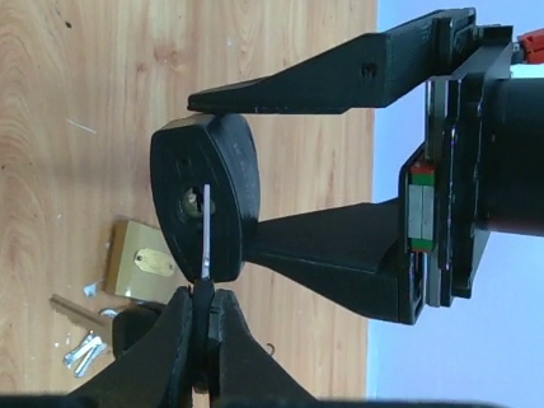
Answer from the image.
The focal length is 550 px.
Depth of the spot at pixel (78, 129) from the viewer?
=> 0.305 meters
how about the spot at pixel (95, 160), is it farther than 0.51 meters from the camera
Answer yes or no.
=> No
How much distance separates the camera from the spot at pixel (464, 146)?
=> 0.177 meters
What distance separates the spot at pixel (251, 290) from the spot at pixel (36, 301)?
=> 0.218 meters
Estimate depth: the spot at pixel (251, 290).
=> 0.466 meters
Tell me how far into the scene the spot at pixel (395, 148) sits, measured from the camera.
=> 0.748 meters
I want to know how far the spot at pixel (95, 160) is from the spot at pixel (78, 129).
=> 0.021 meters
